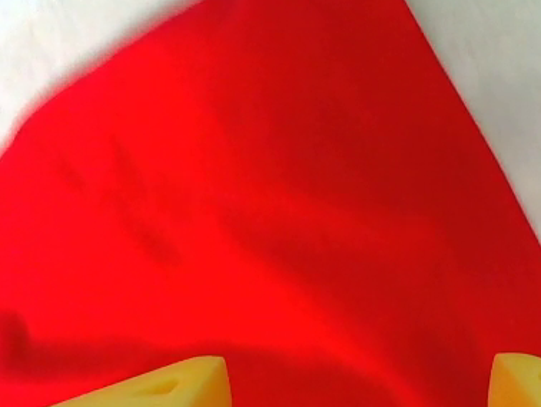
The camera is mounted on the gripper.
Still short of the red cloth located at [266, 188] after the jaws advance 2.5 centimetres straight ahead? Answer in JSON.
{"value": true}
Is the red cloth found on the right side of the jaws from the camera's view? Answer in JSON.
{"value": false}
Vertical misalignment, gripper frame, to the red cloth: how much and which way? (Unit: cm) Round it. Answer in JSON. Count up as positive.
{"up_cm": 1}
